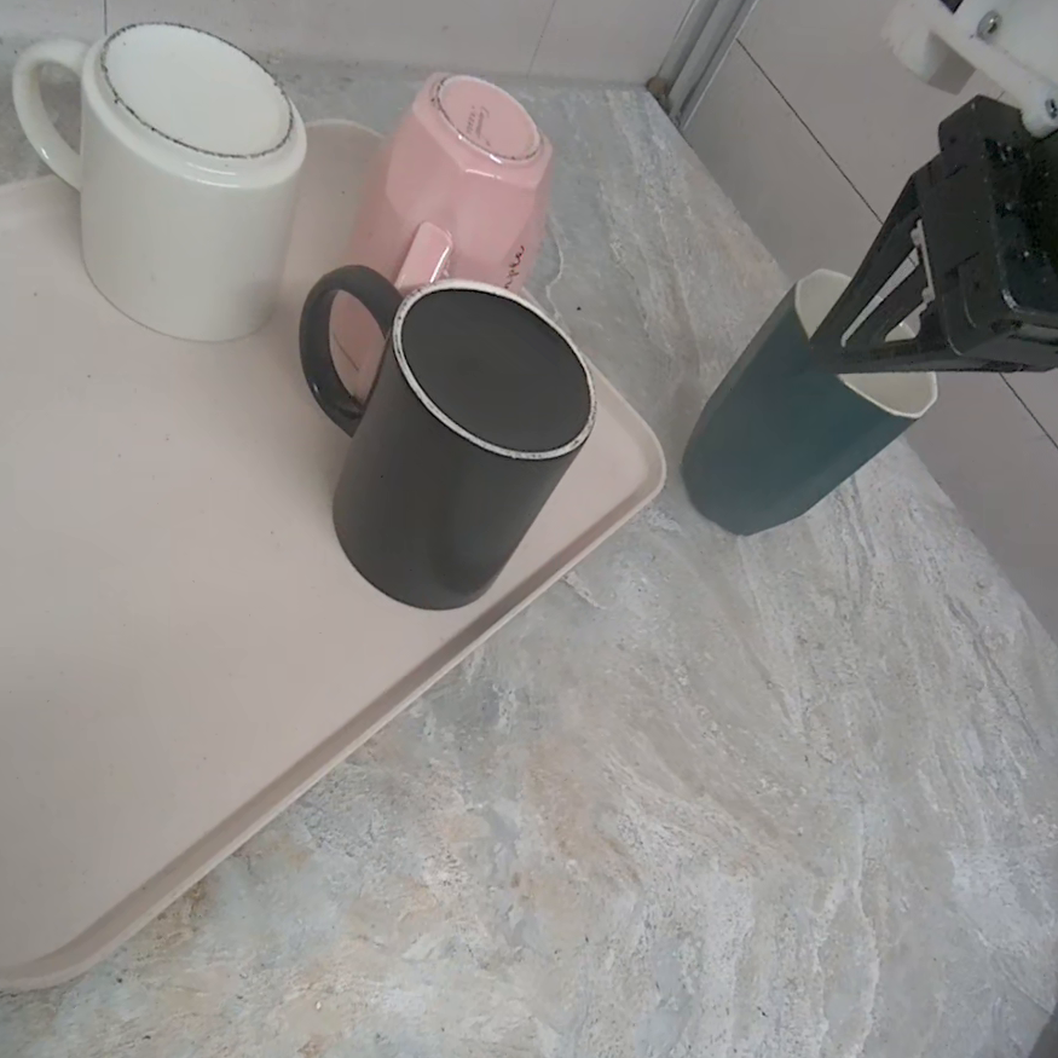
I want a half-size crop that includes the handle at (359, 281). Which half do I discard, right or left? right
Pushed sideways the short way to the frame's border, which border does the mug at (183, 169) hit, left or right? left
